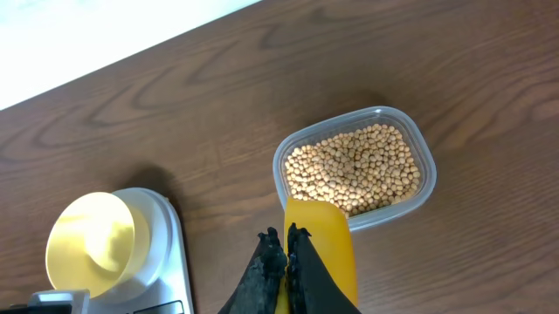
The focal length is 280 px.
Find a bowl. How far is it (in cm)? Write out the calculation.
Position in the image: (98, 244)
Opposite edges: (50, 233), (145, 257)
Size in the image = sqrt((145 - 50)**2 + (257 - 233)**2) = 98 px
Real size ~ 12.0 cm
Depth = focal length * real size / size in the image = 280 * 12.0 / 98 = 34.3 cm
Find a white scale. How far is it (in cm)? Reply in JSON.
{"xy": [154, 293], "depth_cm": 35.1}
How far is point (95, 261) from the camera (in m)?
0.361
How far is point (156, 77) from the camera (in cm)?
48.7
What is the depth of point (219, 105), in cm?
44.2
